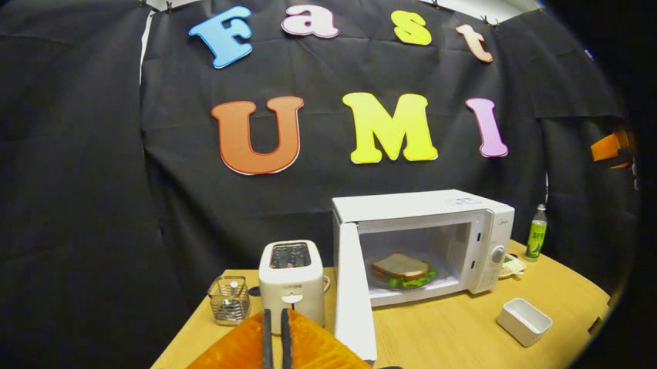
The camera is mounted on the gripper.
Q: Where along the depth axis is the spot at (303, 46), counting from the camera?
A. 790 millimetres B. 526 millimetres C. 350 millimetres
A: A
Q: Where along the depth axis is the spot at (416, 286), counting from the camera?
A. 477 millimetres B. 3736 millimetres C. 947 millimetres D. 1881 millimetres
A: A
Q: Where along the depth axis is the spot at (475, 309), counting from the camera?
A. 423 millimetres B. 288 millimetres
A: A
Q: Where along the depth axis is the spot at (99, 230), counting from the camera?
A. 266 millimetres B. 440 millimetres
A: B
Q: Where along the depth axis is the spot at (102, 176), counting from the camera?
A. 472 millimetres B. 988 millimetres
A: A
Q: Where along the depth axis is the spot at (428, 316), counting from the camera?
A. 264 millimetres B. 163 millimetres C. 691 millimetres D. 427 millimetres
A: D
